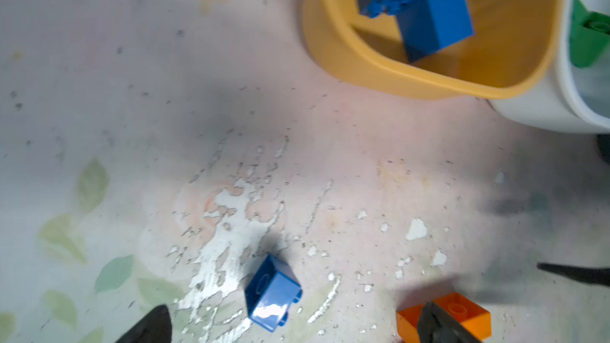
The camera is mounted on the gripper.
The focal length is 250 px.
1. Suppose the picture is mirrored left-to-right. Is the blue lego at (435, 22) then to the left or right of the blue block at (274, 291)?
left
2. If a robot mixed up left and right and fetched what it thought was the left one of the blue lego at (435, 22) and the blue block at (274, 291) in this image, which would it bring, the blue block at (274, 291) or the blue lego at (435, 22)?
the blue lego
